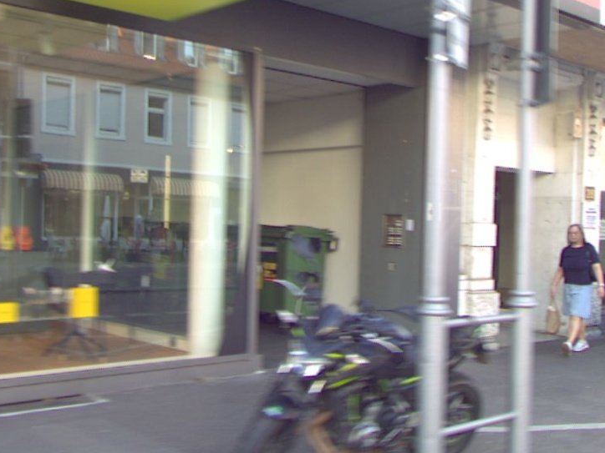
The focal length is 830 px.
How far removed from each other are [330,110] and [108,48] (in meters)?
3.50

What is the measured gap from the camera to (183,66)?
8.77 meters

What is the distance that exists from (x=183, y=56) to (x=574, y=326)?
575 centimetres

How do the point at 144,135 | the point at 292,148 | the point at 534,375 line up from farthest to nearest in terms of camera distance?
1. the point at 144,135
2. the point at 292,148
3. the point at 534,375

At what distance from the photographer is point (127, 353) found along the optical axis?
8129 mm

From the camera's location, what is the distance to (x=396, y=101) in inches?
387

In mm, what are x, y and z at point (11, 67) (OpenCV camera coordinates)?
(-3411, -1783, 9450)

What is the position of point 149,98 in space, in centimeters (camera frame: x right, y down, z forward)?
(-221, -178, 1175)

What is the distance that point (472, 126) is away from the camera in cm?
1027

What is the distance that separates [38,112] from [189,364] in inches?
256

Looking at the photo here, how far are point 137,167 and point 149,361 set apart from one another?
7.63m

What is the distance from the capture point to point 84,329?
27.3 feet

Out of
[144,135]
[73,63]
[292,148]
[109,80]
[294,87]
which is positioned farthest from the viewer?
[144,135]

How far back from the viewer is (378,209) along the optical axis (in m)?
10.00

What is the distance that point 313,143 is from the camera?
36.9 ft

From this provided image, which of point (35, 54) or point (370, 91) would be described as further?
point (370, 91)

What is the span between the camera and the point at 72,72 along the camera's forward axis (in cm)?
979

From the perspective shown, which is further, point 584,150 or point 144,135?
point 144,135

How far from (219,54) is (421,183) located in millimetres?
2958

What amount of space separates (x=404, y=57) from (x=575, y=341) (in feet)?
12.6

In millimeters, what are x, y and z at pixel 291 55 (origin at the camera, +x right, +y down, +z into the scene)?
(-126, -1613, 8162)

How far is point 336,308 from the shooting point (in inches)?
172

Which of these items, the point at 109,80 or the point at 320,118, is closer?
the point at 109,80
